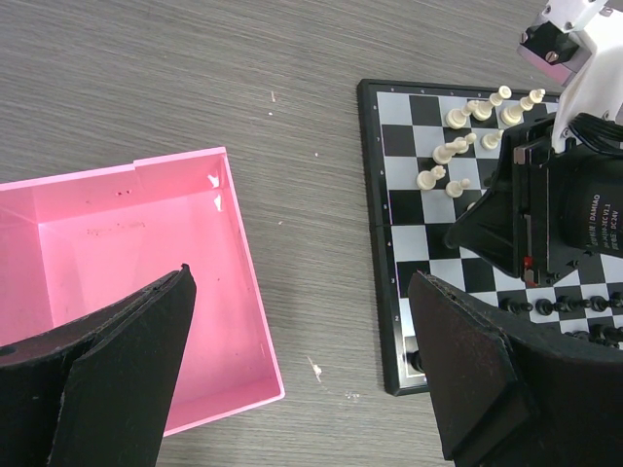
distance camera the spot at pixel (160,408)
A: 11 cm
B: 19 cm
Answer: A
i need the depth for the spot at pixel (40,128)
A: 76 cm
B: 30 cm
C: 48 cm
D: 19 cm
Answer: B
Can you measure the spot at pixel (40,128) to the spot at pixel (92,286)?
A: 26 cm
B: 14 cm
C: 50 cm
Answer: B
Can you tell how far the spot at pixel (92,286) is from the camera?
A: 29 cm
B: 52 cm
Answer: A
How far is the spot at pixel (466,261) to the spot at pixel (160,408)?
A: 29 cm
B: 20 cm
Answer: A
Estimate depth: the spot at pixel (576,261).
A: 6 cm
B: 15 cm
C: 9 cm
D: 24 cm
Answer: D
